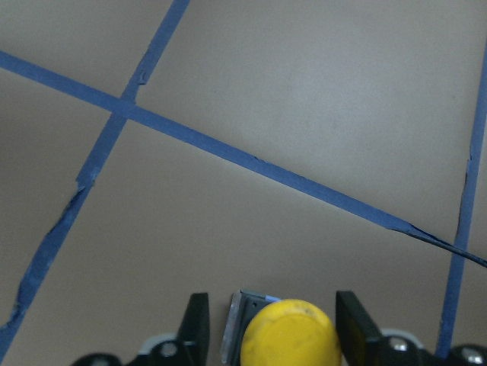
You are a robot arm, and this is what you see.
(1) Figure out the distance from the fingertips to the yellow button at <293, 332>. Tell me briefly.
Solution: 3.5 cm in a straight line.
